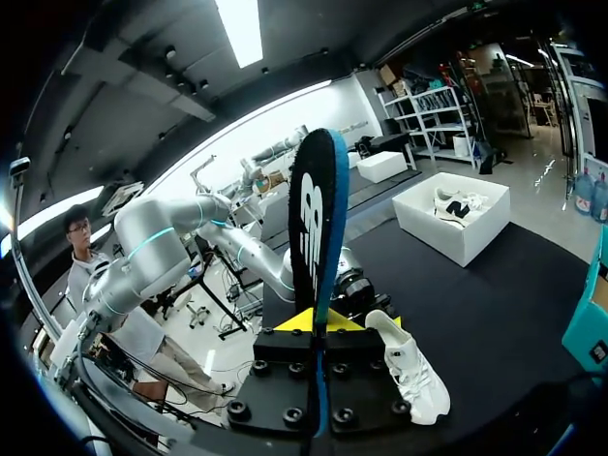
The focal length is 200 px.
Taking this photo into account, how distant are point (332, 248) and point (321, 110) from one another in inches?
195.45

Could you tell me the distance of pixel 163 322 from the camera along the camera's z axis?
3012mm

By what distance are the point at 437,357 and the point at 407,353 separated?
0.120 m

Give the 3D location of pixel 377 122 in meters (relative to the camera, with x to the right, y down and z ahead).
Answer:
(1.727, -2.599, 4.255)

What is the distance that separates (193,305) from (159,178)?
3317 mm

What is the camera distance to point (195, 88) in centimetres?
255.5

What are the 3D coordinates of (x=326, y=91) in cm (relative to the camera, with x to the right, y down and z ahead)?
(47.3, -327.2, 405.4)

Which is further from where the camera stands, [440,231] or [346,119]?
[346,119]

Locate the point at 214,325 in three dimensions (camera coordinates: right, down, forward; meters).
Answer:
(-1.173, 1.231, 2.212)

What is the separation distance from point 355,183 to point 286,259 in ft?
4.306

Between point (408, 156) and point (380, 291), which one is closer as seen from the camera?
point (380, 291)

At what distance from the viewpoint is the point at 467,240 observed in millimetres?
415

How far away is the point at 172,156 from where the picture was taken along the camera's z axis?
403.4 cm

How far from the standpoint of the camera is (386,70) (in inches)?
128.57

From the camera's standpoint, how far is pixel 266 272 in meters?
0.596

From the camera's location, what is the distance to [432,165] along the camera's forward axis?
3299 mm

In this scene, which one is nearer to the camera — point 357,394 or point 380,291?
point 357,394

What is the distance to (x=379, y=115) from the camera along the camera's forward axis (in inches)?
165.94

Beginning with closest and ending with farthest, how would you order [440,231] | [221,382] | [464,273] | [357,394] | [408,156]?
1. [357,394]
2. [464,273]
3. [440,231]
4. [221,382]
5. [408,156]

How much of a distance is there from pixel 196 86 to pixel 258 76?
1655 millimetres

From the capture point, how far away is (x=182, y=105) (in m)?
2.483

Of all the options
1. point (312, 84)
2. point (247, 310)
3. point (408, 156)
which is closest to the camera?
point (247, 310)

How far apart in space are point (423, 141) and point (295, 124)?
3026 millimetres
